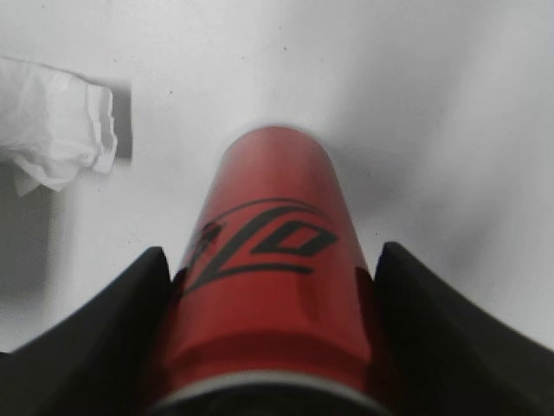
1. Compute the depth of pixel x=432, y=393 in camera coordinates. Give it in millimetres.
around 85 millimetres
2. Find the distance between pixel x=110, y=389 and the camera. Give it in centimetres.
around 7.5 centimetres
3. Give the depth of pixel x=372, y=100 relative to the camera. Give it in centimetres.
around 18.7 centimetres
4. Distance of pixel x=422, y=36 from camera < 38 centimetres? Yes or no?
yes
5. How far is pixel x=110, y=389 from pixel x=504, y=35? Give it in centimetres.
around 18.4 centimetres
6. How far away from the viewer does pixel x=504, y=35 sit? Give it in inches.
around 6.8 inches
